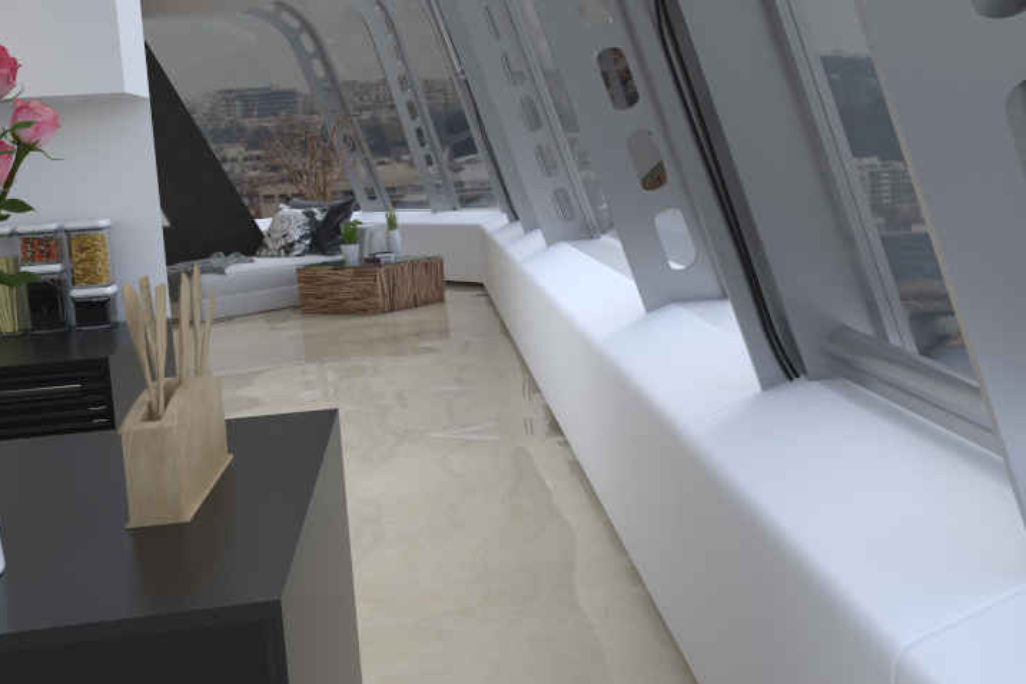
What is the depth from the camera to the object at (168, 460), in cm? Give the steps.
Edges: (175, 377), (175, 523)
Real size across the line of sight: about 20.0 cm
Size in the image = 523 - 377 = 146 px
Focal length: about 1270 px
Depth = focal length * real size / size in the image = 1270 * 20.0 / 146 = 174.0 cm
